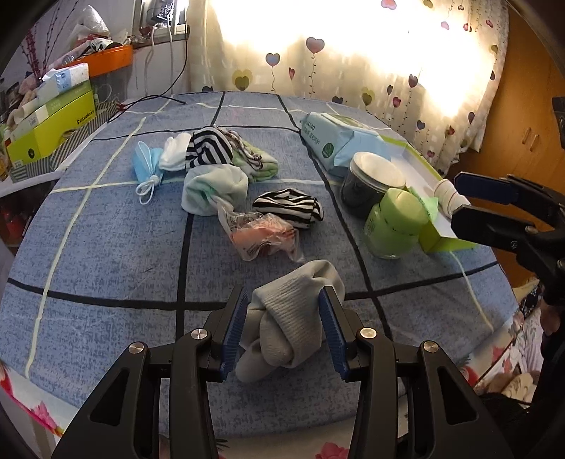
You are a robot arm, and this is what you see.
The segment joining pixel (183, 112) and the blue checked bedspread at (105, 253) has a length of 14.9 in.
For the rolled grey sock at (293, 317) versus the blue mask at (146, 166), closer to the camera is the rolled grey sock.
The camera's distance to pixel (215, 228) comes out to 7.9 in.
Relative to the camera, the green cloth at (258, 162) sits at a depth of 9.0 in.
